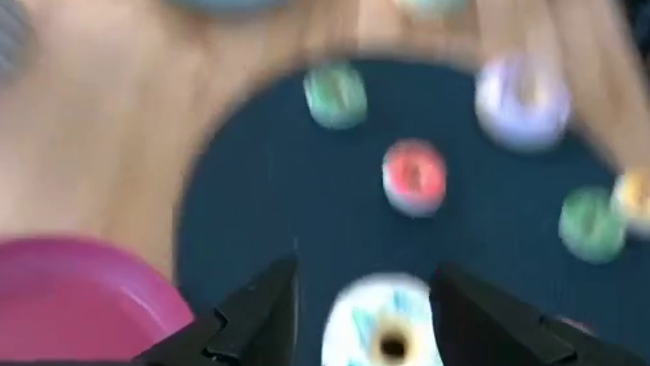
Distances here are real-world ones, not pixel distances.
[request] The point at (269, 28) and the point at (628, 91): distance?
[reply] ~36.7 cm
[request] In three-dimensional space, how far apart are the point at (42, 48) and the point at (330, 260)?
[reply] About 28.5 cm, straight-line.
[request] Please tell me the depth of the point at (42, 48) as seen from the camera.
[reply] Its depth is about 34.7 cm.
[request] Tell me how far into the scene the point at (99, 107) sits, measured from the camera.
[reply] 32.6 cm or so.
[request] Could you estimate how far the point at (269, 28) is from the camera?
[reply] 39.8 cm.
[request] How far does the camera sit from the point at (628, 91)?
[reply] Maybe 43.2 cm.
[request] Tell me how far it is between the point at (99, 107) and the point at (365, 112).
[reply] Looks like 20.6 cm.
